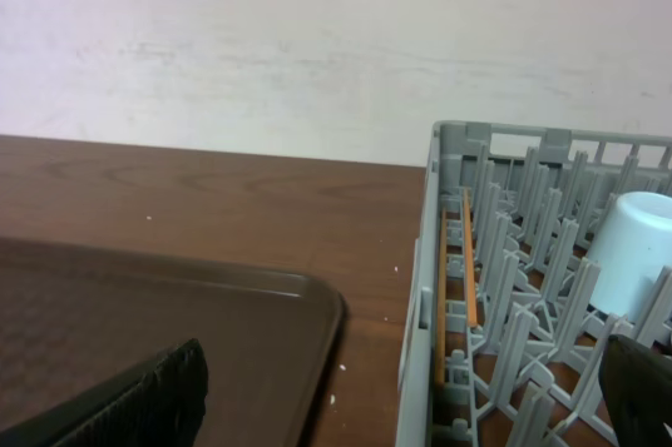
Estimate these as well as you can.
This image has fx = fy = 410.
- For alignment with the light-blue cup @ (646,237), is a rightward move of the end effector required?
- Yes
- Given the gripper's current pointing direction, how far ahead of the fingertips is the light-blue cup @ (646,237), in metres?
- 0.186 m
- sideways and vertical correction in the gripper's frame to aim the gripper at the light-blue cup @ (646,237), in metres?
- Right: 0.177 m / down: 0.056 m
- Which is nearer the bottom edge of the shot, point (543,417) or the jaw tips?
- Point (543,417)
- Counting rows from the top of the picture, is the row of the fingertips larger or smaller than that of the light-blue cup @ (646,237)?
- Larger
